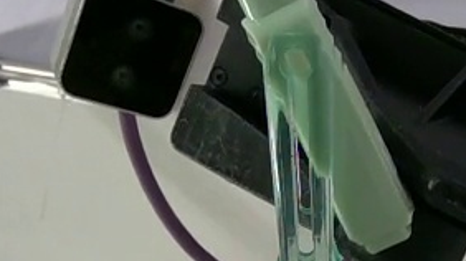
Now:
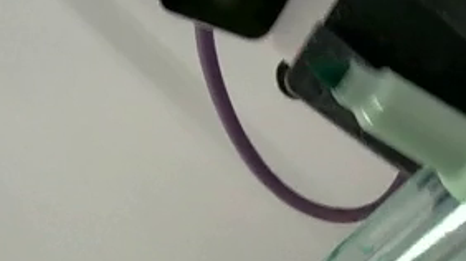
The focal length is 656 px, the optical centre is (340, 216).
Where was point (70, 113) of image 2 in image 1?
[134, 247]
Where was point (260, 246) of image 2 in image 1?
out of view
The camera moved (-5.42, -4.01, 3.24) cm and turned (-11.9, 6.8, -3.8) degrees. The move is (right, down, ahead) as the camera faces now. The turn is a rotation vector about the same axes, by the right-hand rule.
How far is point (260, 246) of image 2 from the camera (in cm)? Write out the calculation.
Same point in image 1: out of view, so can't triangulate
Depth ≈ 127.4 cm
